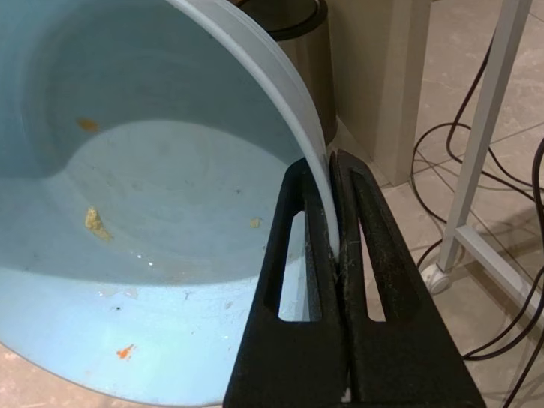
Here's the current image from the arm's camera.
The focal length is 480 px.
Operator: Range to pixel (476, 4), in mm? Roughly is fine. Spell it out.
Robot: one thousand four hundred forty-five millimetres
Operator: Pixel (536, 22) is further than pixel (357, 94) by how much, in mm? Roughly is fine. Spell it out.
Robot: three hundred forty-one millimetres
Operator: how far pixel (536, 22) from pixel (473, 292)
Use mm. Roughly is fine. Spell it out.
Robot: nine hundred forty-one millimetres
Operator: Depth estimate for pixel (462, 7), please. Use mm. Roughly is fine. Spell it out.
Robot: one thousand four hundred forty-two millimetres
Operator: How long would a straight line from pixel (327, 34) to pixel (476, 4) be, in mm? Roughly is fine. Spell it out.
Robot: seven hundred seventy-three millimetres
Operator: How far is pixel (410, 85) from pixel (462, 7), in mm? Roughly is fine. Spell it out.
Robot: eight hundred seven millimetres
